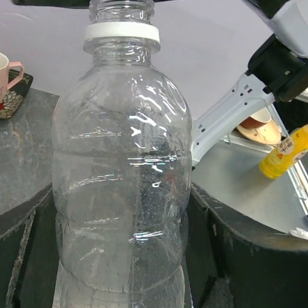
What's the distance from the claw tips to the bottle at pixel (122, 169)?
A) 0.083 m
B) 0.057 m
B
